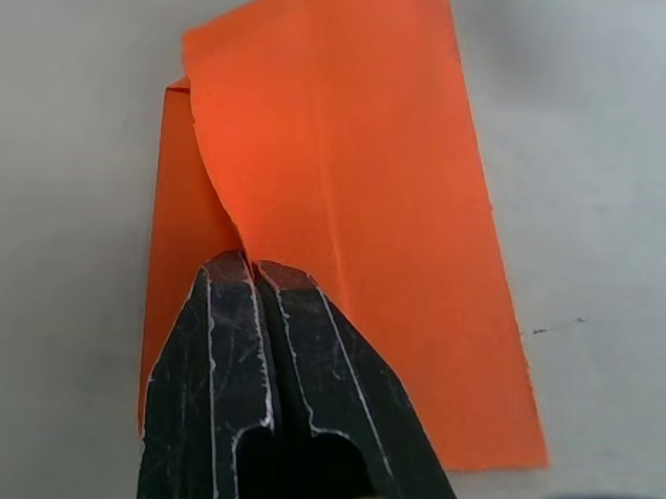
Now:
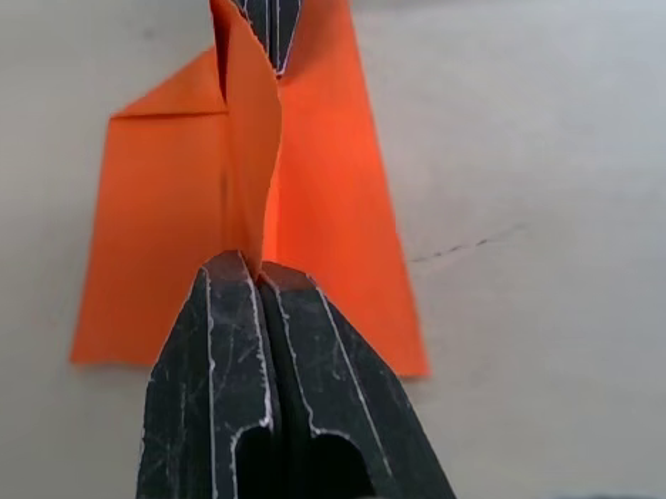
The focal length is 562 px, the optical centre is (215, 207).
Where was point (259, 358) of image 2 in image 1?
on the gripper
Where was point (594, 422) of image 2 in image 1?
out of view
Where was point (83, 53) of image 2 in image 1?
out of view
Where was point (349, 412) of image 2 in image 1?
on the gripper
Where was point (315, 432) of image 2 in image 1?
on the gripper
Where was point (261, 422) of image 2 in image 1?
on the gripper
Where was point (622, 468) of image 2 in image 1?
out of view
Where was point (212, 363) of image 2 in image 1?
on the gripper
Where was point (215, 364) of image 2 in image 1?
on the gripper
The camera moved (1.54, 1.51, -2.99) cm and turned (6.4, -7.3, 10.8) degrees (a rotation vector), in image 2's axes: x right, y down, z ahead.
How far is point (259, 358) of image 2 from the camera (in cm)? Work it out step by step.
In image 1: it moves with the camera, so can't triangulate
Depth: about 6.5 cm
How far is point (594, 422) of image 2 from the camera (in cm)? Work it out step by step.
In image 1: out of view, so can't triangulate
Depth: about 10.2 cm
